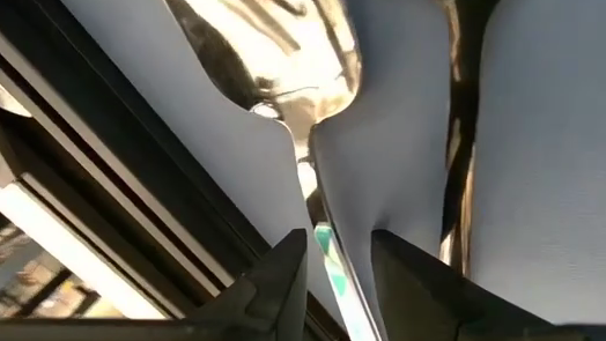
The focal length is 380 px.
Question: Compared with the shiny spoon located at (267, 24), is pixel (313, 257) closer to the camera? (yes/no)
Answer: No

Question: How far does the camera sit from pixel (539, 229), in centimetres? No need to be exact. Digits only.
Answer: 8

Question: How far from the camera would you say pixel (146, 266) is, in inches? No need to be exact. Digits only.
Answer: 6

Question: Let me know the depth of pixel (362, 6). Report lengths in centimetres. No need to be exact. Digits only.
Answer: 7

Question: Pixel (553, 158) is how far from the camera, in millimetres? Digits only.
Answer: 70

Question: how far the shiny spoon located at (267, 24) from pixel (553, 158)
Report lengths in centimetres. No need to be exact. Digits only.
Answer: 6

